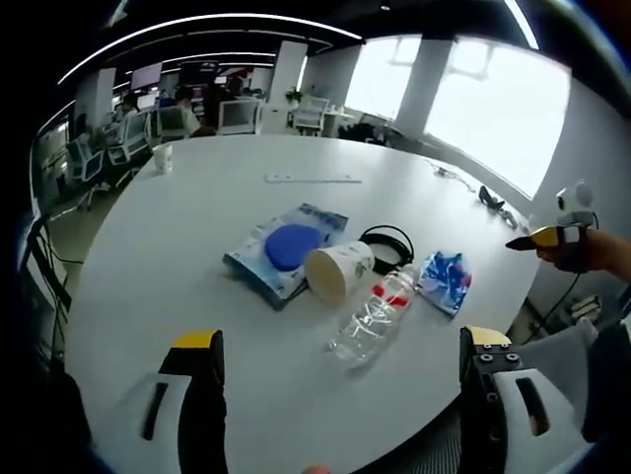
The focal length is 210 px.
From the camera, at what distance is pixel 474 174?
1.936 metres

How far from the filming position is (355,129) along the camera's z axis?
2526mm

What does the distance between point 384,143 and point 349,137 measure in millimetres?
524

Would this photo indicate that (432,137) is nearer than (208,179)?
No

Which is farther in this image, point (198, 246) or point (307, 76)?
point (307, 76)

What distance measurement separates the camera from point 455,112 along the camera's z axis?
6.481ft

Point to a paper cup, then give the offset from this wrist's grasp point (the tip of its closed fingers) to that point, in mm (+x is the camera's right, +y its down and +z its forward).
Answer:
[339, 270], offset (7, -20, 113)

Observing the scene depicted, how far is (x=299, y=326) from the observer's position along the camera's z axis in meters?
0.236

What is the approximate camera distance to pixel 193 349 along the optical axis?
7.3cm

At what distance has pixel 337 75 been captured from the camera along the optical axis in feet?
12.442

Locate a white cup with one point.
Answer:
(163, 158)

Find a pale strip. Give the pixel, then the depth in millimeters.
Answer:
(312, 179), 569 millimeters

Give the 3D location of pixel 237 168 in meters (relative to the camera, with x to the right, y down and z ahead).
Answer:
(-0.291, -0.222, 0.541)

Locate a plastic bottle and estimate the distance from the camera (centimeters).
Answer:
(375,316), 20.8 centimeters

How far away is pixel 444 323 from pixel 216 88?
2.570 metres

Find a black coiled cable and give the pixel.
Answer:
(392, 244)

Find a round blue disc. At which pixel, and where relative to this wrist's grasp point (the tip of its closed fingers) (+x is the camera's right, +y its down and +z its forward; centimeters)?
[287,247], offset (-7.1, -4.4, 19.2)

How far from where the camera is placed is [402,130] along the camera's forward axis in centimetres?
279.4

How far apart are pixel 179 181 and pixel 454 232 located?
778mm

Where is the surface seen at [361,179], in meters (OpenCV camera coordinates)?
(0.085, -0.209, 0.656)

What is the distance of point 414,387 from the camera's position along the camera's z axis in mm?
195

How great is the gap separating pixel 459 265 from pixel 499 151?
2.316m

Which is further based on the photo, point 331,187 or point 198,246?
point 331,187
